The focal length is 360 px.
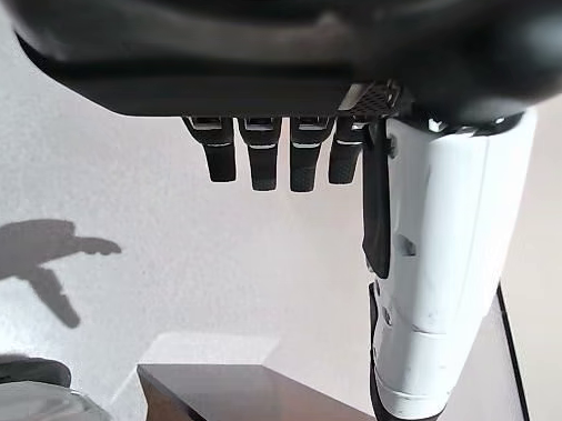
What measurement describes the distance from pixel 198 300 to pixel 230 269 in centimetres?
10.1

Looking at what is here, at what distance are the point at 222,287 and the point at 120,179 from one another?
29.6cm

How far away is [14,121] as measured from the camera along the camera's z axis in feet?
1.99

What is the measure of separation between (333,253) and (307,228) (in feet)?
0.38

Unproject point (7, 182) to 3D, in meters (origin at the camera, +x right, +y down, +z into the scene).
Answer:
(-0.425, -0.043, 0.576)

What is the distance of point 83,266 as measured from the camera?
61.1 cm

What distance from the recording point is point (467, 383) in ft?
4.17

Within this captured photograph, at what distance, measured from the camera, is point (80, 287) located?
0.60 meters

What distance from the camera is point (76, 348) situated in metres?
0.58

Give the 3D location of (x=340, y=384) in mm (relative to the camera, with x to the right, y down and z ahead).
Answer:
(152, 443, 916)

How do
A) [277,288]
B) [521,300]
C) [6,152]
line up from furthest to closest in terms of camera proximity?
[521,300], [277,288], [6,152]

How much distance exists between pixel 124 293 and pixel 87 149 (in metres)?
0.27

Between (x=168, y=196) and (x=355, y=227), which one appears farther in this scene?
(x=355, y=227)

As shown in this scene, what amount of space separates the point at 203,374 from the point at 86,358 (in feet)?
0.62

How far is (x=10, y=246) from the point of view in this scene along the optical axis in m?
0.56

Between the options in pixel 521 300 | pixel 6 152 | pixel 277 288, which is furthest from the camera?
pixel 521 300

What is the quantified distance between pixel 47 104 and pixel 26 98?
0.03 meters

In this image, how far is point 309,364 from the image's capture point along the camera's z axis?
2.850ft

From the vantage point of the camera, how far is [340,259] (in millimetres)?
1038

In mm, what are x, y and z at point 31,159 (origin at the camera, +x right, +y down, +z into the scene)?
(-406, -83, 603)

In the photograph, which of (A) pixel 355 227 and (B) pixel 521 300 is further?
(B) pixel 521 300

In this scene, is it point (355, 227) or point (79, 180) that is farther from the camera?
point (355, 227)

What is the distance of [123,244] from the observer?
2.160 ft
